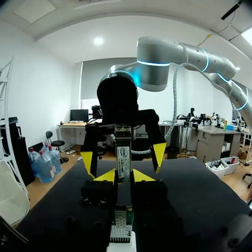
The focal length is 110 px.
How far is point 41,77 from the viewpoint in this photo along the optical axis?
5.491ft

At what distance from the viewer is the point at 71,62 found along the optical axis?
8.655ft

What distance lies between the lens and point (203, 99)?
98.34 inches

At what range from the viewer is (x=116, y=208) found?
110 mm

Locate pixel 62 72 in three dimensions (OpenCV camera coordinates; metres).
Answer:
(-1.690, -1.452, 2.340)

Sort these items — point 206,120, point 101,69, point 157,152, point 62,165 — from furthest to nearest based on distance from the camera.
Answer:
point 101,69, point 62,165, point 206,120, point 157,152

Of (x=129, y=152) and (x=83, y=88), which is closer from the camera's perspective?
(x=129, y=152)

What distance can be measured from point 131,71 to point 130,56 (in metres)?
2.944

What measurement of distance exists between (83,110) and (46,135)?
1.365m

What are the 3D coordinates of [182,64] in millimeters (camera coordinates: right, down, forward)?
(154, -168, 238)

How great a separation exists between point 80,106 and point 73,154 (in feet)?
4.540

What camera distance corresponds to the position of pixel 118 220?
0.105 metres

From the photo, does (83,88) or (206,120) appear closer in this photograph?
(206,120)

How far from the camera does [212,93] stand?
2.414 m

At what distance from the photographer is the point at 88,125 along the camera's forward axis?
19.6 cm

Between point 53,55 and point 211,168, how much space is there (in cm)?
396.2

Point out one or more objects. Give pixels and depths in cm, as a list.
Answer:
- slim silver metal optical module (122,156): 10.7 cm

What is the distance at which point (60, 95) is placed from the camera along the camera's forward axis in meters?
2.421
